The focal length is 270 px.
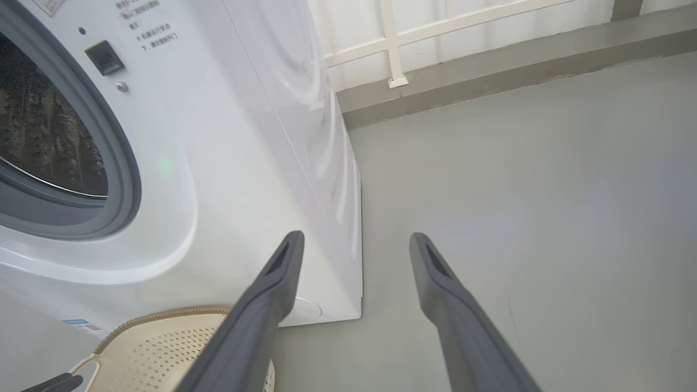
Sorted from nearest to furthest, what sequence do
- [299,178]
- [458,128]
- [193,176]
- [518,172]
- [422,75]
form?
[193,176] < [299,178] < [518,172] < [458,128] < [422,75]

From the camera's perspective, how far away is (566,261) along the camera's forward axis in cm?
42.3

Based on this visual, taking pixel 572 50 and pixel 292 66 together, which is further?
pixel 572 50

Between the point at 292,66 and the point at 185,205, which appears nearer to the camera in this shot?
the point at 185,205

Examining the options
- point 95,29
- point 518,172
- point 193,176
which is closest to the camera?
point 95,29

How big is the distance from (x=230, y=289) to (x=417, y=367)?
0.29 m

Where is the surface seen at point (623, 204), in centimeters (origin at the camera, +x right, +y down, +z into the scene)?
(49.3, 1.9, 46.4)

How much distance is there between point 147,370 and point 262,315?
1.864ft

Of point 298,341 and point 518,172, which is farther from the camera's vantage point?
point 518,172

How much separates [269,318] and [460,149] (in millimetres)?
749

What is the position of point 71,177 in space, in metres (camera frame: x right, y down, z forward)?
(-0.430, -0.026, 0.405)

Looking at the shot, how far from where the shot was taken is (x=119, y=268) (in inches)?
15.04

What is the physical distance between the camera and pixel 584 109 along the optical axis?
69.9cm

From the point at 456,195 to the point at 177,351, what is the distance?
0.63m

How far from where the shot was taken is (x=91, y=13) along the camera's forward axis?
178mm

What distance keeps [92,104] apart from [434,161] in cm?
67.2

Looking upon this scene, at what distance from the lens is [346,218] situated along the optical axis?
1.537 ft

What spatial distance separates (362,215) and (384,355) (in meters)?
0.31

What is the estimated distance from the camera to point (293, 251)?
9.1 centimetres

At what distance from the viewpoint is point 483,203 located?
1.856 feet

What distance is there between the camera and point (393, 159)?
78.8cm

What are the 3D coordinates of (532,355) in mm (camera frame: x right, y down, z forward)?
(244, 214, 347)

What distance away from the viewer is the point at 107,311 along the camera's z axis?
0.44 metres
